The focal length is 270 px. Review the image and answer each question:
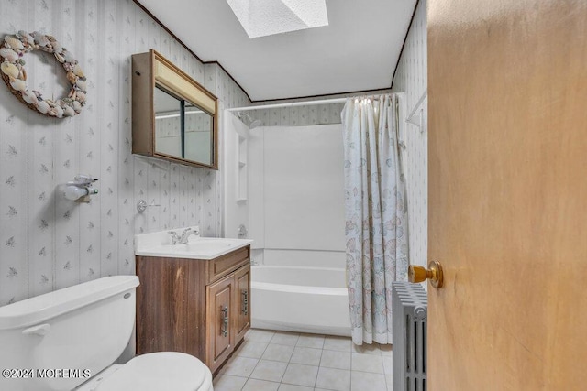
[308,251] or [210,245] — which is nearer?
[210,245]

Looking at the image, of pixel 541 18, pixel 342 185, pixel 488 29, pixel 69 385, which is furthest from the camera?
pixel 342 185

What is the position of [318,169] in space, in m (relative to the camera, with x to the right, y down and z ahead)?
(0.29, -0.29, 3.07)

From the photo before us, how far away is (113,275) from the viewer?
1495 millimetres

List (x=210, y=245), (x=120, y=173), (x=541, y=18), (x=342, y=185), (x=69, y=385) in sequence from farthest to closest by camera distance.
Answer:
(x=342, y=185), (x=210, y=245), (x=120, y=173), (x=69, y=385), (x=541, y=18)

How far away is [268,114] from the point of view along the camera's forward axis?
11.0ft

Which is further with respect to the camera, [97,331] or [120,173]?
[120,173]

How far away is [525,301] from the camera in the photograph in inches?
13.6

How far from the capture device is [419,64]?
171 cm

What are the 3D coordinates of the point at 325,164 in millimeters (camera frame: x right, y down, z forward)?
(358, -353, 3057)

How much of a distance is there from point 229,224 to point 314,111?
169 cm

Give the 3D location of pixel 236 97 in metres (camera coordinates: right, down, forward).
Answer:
(-0.60, -1.03, 2.84)

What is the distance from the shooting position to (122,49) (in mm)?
1576

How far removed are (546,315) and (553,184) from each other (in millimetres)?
151

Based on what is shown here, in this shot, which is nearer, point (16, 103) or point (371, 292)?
point (16, 103)

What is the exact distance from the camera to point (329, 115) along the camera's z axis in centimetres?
320

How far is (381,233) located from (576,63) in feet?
6.42

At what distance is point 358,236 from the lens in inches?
83.8

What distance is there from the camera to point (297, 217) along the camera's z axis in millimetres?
3111

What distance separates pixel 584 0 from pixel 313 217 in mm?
2853

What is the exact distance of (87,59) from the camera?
1.37 meters

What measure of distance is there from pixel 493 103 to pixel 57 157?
5.23ft

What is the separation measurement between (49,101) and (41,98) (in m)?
0.03
